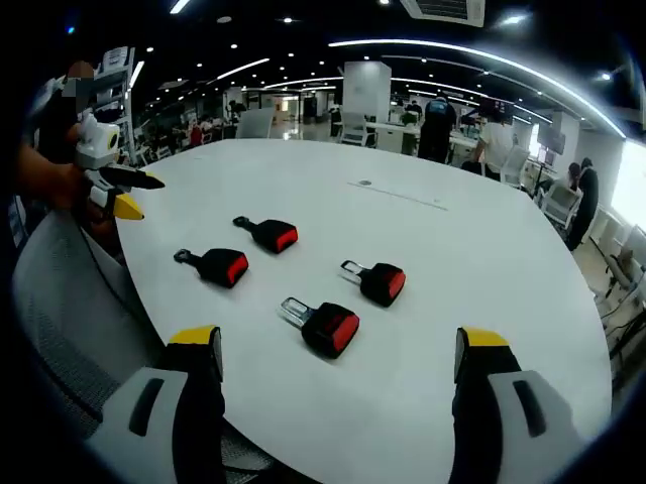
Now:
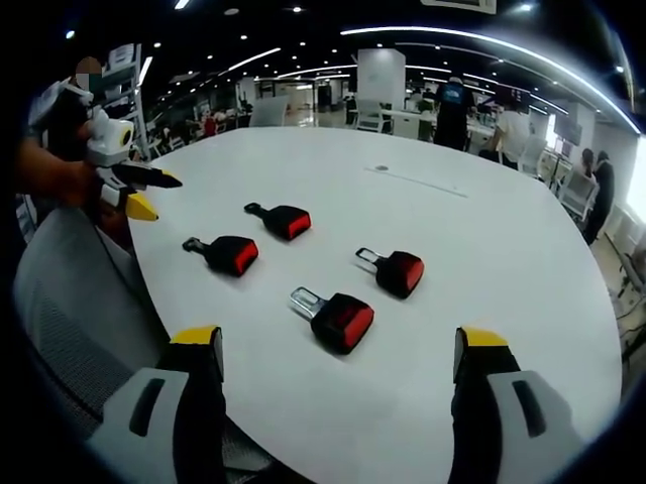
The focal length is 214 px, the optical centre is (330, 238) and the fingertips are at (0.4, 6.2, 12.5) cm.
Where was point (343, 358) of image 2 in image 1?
[332, 362]
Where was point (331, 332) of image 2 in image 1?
[320, 338]
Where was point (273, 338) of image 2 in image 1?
[265, 345]
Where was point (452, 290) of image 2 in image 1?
[434, 298]
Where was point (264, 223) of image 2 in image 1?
[253, 236]
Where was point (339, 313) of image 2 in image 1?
[327, 320]
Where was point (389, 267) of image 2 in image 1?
[372, 278]
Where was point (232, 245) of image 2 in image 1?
[224, 257]
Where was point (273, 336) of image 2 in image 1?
[265, 343]
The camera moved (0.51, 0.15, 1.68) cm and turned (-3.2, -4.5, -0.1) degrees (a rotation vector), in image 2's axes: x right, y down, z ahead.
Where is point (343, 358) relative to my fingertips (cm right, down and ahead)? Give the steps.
Match in image 1: (332, 362)
Lens distortion: too large to triangulate
Depth ≈ 18.3 cm
Right of the camera ≈ 1.3 cm
Down from the camera ≈ 11.6 cm
From the fingertips = (right, down, depth) − fingertips = (1.3, 11.6, 18.3) − (0.4, 6.2, 12.5) = (0.9, 5.4, 5.8) cm
Between the fingers? no
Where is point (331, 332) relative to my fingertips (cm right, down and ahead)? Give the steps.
Match in image 1: (320, 338)
Lens distortion: small
With the camera's turn undone = (320, 338) rotated by (3.2, 4.5, 0.1) degrees = (337, 324)
Disparity in y = 324 − 332 = -8 px, too small to triangulate
Depth ≈ 18.3 cm
Right of the camera ≈ 0.1 cm
Down from the camera ≈ 8.6 cm
From the fingertips = (right, down, depth) − fingertips = (0.1, 8.6, 18.3) − (0.4, 6.2, 12.5) = (-0.3, 2.4, 5.8) cm
Between the fingers? no
